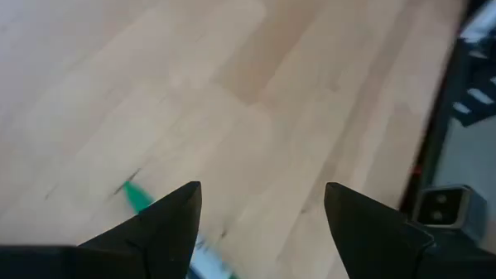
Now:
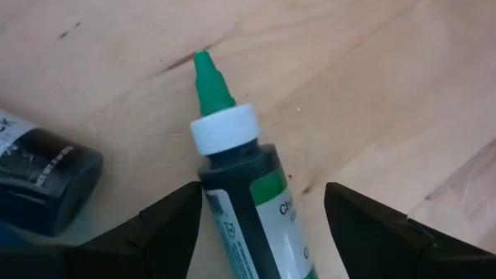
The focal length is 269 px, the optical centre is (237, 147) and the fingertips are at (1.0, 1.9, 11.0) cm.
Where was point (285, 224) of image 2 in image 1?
[202, 252]
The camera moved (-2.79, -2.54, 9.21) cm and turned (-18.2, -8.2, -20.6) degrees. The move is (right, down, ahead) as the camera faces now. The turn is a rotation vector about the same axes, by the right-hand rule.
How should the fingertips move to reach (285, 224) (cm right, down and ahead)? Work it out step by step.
Match in image 1: (202, 252)
Lens distortion: small
With the camera's turn undone = (202, 252) rotated by (18.2, 8.2, 20.6) degrees = (224, 152)
Shift in y = 152 − 224 = -72 px
Pixels from centre = 152 − 147 = 5 px
Depth = (focal length × move down − pixels from centre × move ahead) / shift = (269 × (-2.54) − 5 × 9.21) / (-72) = (-683.26 − 46.05) / (-72) = -729.31 / (-72) = 10.1 cm
Right of the camera = (x − centre x) × depth / focal length = (285 − 237) × 10.1 / 269 = 1.8 cm
Down from the camera = (y − centre y) × depth / focal length = (224 − 147) × 10.1 / 269 = 2.9 cm
From the fingertips = (right, down, depth) − fingertips = (1.8, 2.9, 10.1) − (1.0, 1.9, 11.0) = (0.8, 1.0, -0.9) cm
Between the fingers? yes
